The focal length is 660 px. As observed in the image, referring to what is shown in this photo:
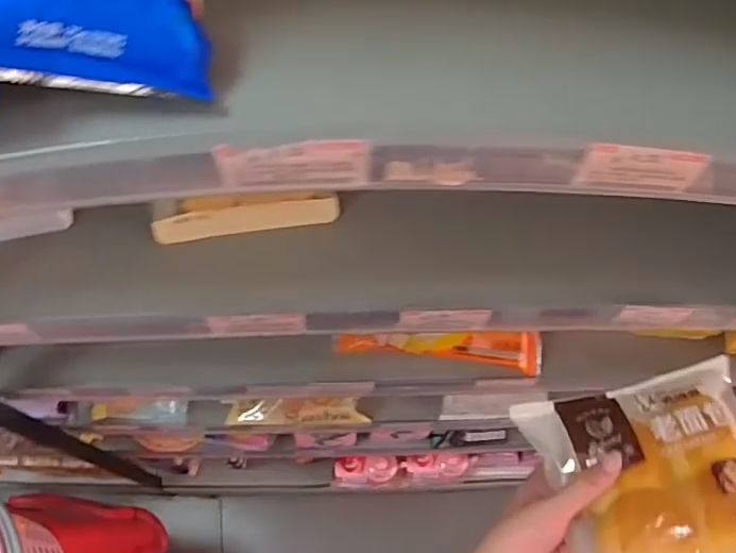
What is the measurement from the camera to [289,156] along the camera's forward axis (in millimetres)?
236

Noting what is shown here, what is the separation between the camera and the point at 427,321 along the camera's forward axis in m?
0.404

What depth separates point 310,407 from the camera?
0.697m

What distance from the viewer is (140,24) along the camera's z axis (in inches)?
8.69

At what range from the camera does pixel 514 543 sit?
14.95 inches
